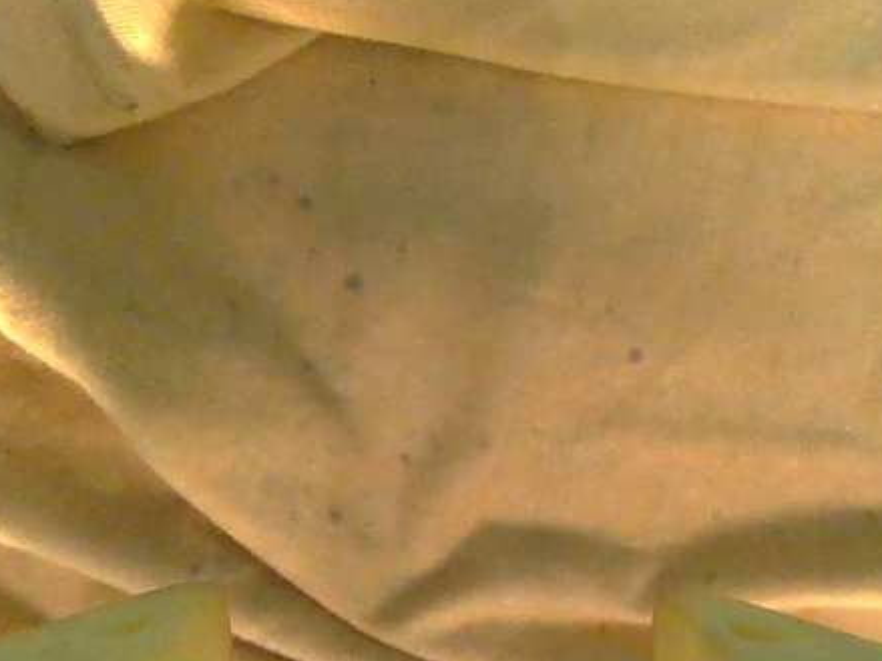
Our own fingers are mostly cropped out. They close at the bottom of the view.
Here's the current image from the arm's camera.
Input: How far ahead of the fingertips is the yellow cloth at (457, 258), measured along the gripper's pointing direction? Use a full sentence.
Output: The approach-axis offset between the TCP and the yellow cloth at (457, 258) is 6.4 centimeters.
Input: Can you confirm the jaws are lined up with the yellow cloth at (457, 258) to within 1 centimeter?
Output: no
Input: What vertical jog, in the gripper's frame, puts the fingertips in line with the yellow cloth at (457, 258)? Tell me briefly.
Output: The gripper should go 2.3 centimeters up.
